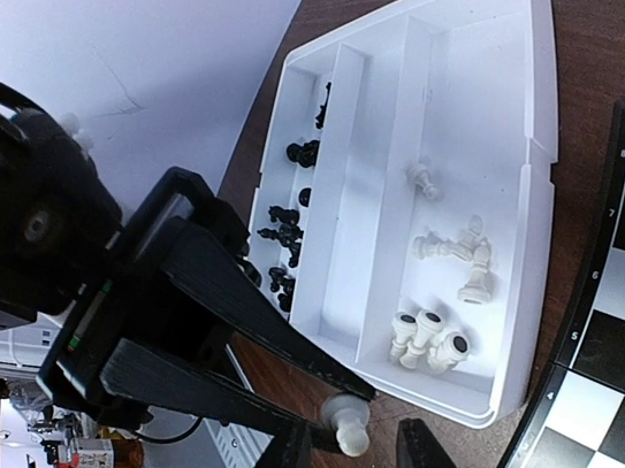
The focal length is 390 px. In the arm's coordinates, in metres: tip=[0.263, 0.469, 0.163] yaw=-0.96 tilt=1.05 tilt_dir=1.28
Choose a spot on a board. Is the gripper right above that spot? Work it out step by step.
Board: pixel (612, 434)
Where the gripper would land: (538, 386)
Error right in the picture ≈ 0.039 m
Error up in the picture ≈ -0.028 m
Picture right, in the arm's axes = (cos(yaw), sin(yaw)) = (cos(-0.96), sin(-0.96)) = (0.574, -0.819)
Picture up, in the arm's axes = (-sin(yaw), cos(yaw)) = (0.819, 0.574)
Move = error right × picture right + error up × picture up = 0.039 × (0.574, -0.819) + (-0.028) × (0.819, 0.574) = (-0.001, -0.048) m
Target = tip + move = (0.263, 0.469) + (-0.001, -0.048) = (0.262, 0.421) m
Length of the move = √((-0.001)² + (-0.048)²) = 0.048 m
Lined up (within 0.02 m)? 0.048 ≥ 0.02, so no
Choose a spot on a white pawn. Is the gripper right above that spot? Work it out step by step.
White pawn: pixel (431, 323)
Where the gripper would land: (538, 386)
Error right in the picture ≈ -0.064 m
Error up in the picture ≈ 0.041 m
Picture right, in the arm's axes = (cos(yaw), sin(yaw)) = (cos(-0.96), sin(-0.96)) = (0.574, -0.819)
Picture up, in the arm's axes = (-sin(yaw), cos(yaw)) = (0.819, 0.574)
Move = error right × picture right + error up × picture up = -0.064 × (0.574, -0.819) + 0.041 × (0.819, 0.574) = (-0.003, 0.076) m
Target = tip + move = (0.263, 0.469) + (-0.003, 0.076) = (0.260, 0.545) m
Length of the move = √((-0.003)² + 0.076²) = 0.076 m
Lined up (within 0.02 m)? 0.076 ≥ 0.02, so no
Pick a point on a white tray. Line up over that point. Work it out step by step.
White tray: pixel (441, 76)
Where the gripper would land: (538, 386)
Error right in the picture ≈ -0.039 m
Error up in the picture ≈ 0.220 m
Picture right, in the arm's axes = (cos(yaw), sin(yaw)) = (cos(-0.96), sin(-0.96)) = (0.574, -0.819)
Picture up, in the arm's axes = (-sin(yaw), cos(yaw)) = (0.819, 0.574)
Move = error right × picture right + error up × picture up = -0.039 × (0.574, -0.819) + 0.220 × (0.819, 0.574) = (0.158, 0.158) m
Target = tip + move = (0.263, 0.469) + (0.158, 0.158) = (0.421, 0.627) m
Length of the move = √(0.158² + 0.158²) = 0.223 m
Lined up before moving (within 0.02 m)? 0.223 ≥ 0.02, so no
